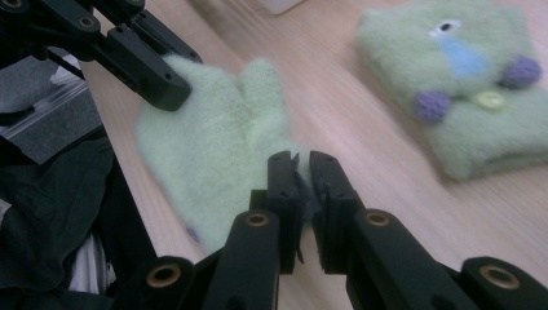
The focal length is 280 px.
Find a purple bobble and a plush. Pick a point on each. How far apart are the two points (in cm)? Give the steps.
Purple bobble: pixel (522, 74), depth ~ 12.7 cm
Plush: pixel (446, 49), depth ~ 13.7 cm
Offset in the image plane ~ 3.2 cm
Depth offset = 13.7 - 12.7 = 1.0 cm
Straight-line distance = sqrt(offset in the image plane**2 + depth offset**2) = sqrt(3.2**2 + 1.0**2) = 3.4 cm
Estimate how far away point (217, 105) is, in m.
0.115
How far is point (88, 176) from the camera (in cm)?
27.8
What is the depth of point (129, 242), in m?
0.233
